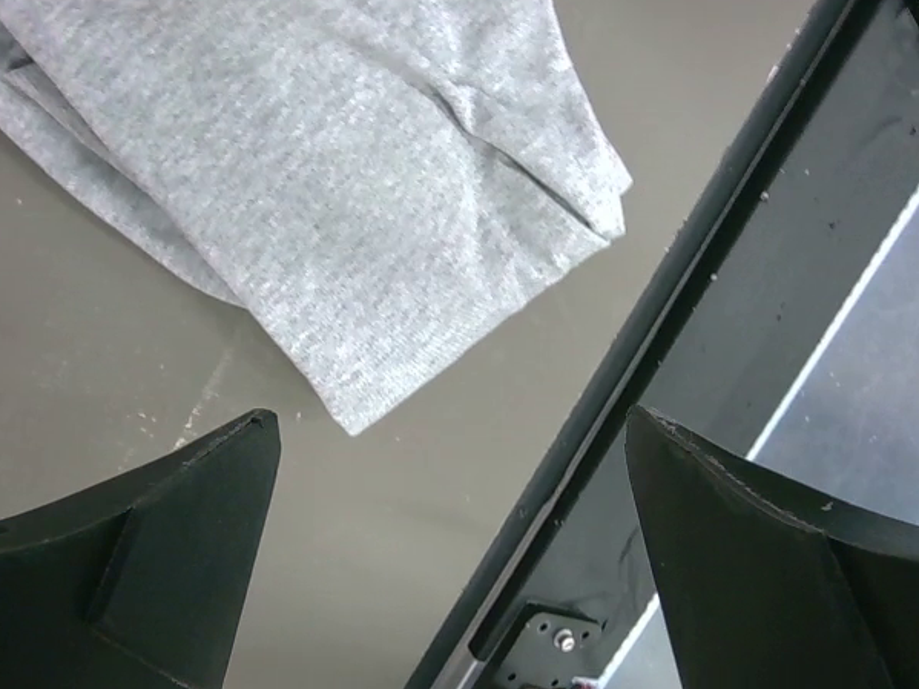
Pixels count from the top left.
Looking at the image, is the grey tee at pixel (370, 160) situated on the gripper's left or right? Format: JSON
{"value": "left"}
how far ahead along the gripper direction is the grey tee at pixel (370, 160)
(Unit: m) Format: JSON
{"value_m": 0.098}
